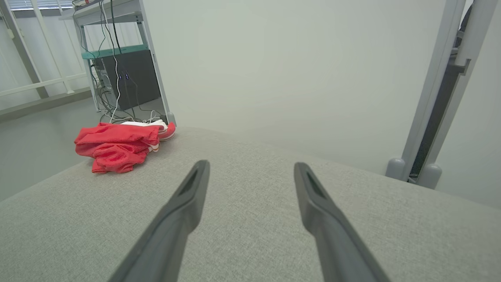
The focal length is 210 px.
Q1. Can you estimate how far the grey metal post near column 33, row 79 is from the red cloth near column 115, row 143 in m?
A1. roughly 3.19 m

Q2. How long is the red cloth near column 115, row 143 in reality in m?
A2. Probably 0.14 m.

